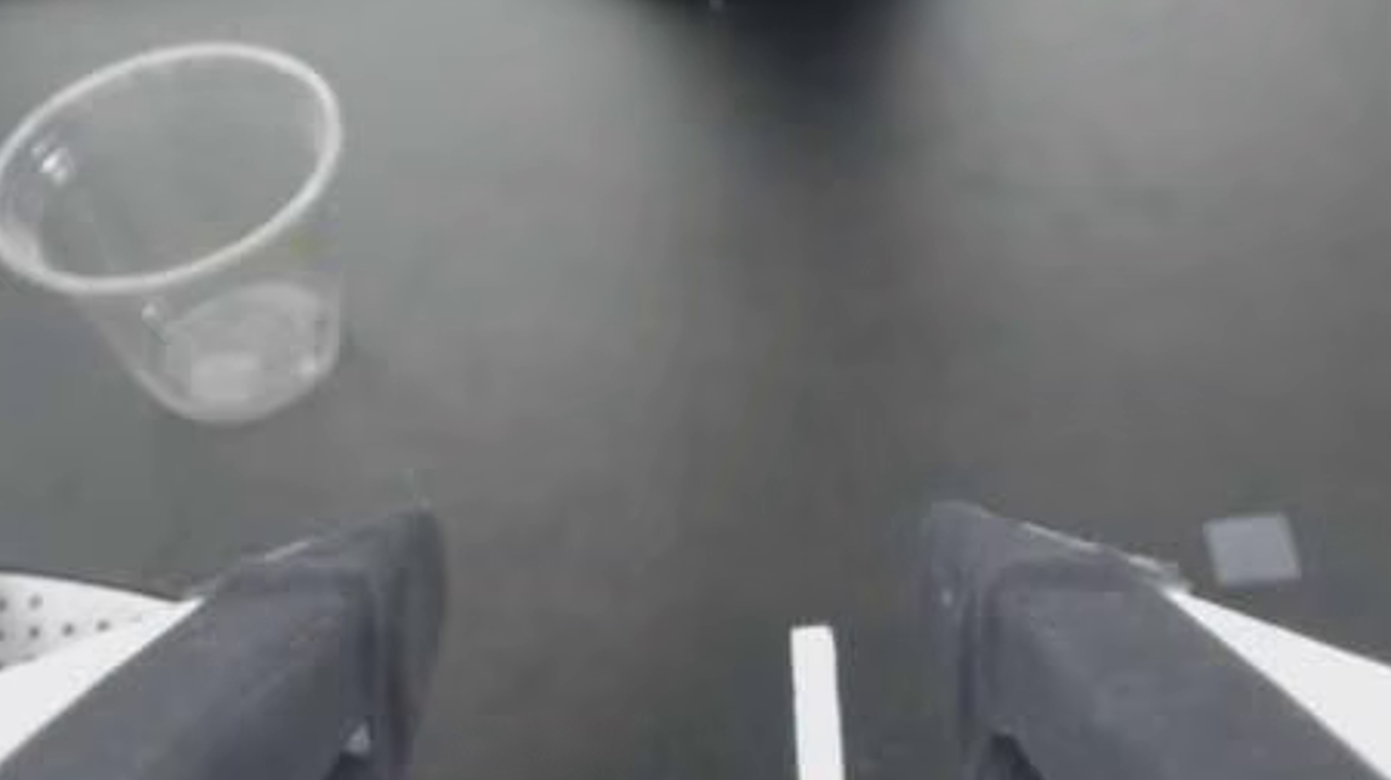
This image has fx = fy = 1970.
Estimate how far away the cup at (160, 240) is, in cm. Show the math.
Actual size ≈ 9.2 cm
Opposite edges: (160, 50), (160, 402)
Apparent size = 402 - 50 = 352 px
Depth = focal length × actual size / apparent size = 1970 × 9.2 / 352 = 51.5 cm
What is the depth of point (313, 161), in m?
0.51
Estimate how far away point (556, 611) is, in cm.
46.1
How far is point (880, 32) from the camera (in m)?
0.57
